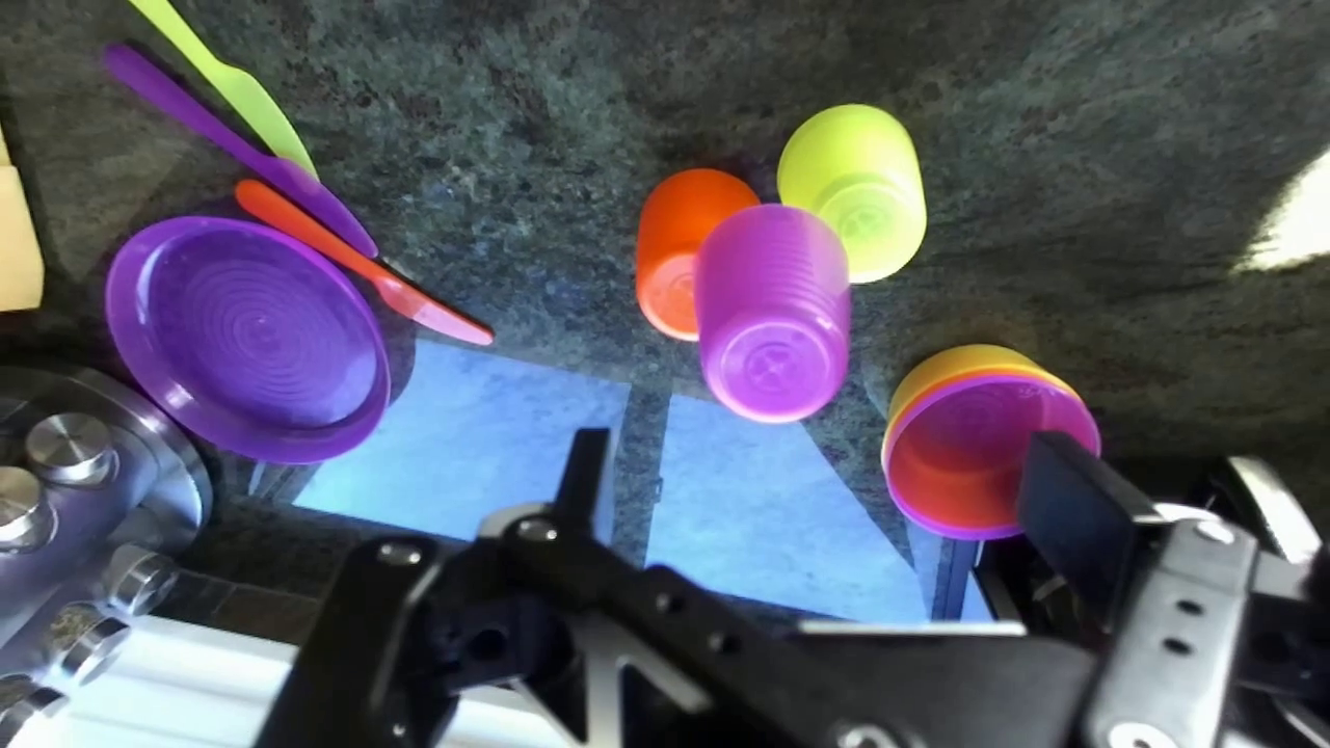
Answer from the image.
- true width of the purple cup seen at (x=773, y=301): 6 centimetres
- deeper of the purple plate and the purple cup seen at (x=773, y=301): the purple plate
- distance from the purple cup seen at (x=773, y=301) to the orange cup seen at (x=675, y=239): 10 centimetres
- the orange cup seen at (x=675, y=239) depth: 37 centimetres
- depth to the yellow cup seen at (x=848, y=167): 35 centimetres
- the purple cup seen at (x=773, y=301) estimated length: 9 centimetres
